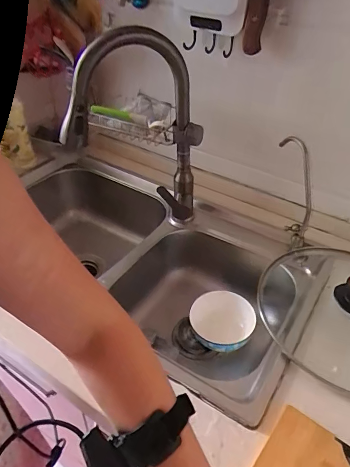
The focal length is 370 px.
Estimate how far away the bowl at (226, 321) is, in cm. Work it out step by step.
Edge pixels: (189, 319), (256, 320)
Real size ≈ 14.2 cm
Apparent size = √((256 − 189)² + (320 − 319)²) = 67 px
Distance from the camera = focal length × real size ÷ apparent size = 370 × 14.2 ÷ 67 = 78.4 cm
